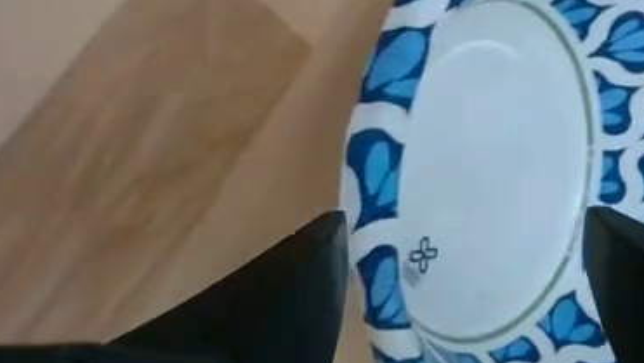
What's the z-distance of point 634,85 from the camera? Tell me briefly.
Somewhere near 8.6 inches.

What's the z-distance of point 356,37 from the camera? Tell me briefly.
Somewhere near 6.8 inches.

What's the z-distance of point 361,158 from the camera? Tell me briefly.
Somewhere near 5.0 inches.

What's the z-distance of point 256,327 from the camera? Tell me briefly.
Somewhere near 2.6 inches.

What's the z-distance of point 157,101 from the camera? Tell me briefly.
Somewhere near 5.6 inches.

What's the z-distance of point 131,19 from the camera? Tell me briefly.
Somewhere near 5.4 inches.

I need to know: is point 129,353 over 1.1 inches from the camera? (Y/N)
Y

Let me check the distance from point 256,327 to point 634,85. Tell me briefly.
About 8.4 inches apart.

